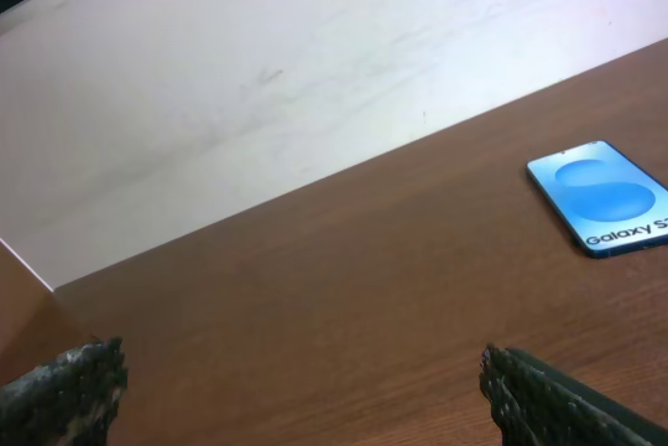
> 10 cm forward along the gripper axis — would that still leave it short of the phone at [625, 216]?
yes
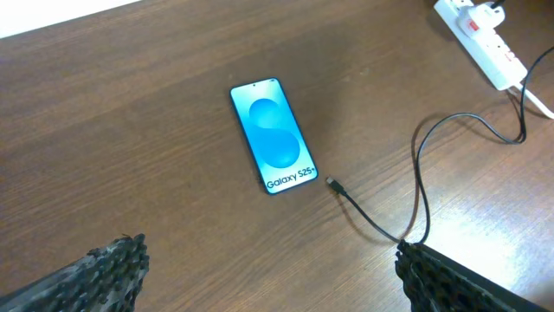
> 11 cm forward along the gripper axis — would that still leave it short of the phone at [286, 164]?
yes
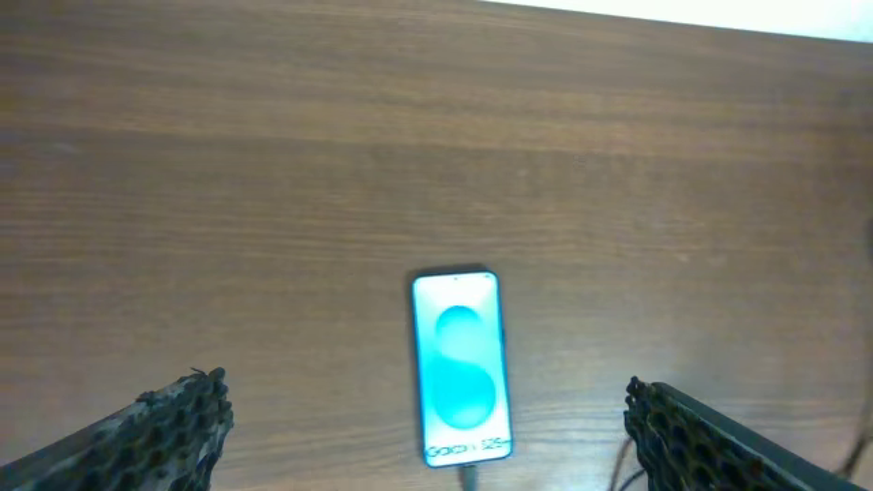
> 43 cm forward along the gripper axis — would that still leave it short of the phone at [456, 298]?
no
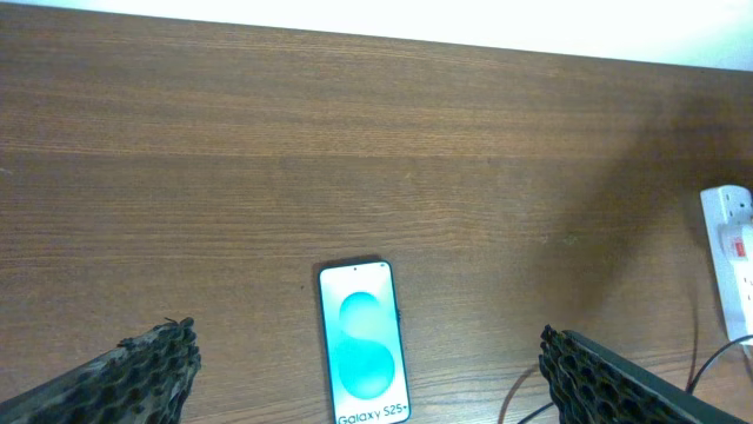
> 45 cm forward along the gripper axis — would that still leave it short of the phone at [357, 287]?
no
